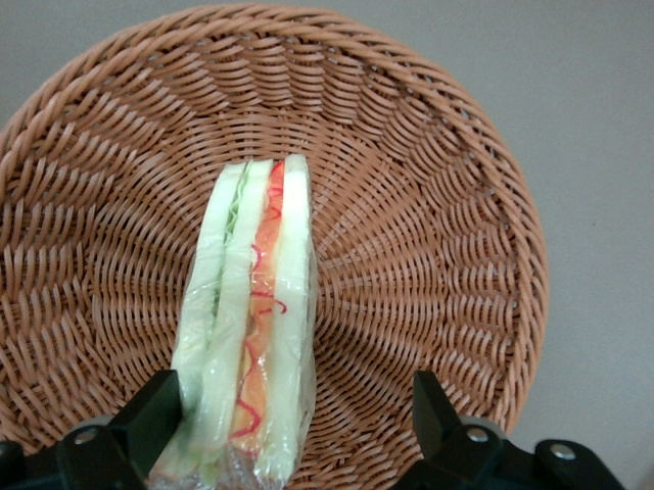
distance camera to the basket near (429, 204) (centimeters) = 24.0
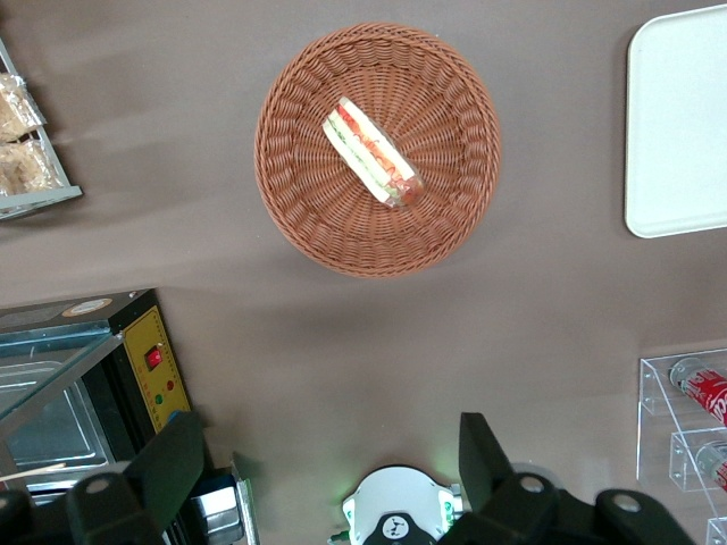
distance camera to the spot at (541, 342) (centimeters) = 65.2
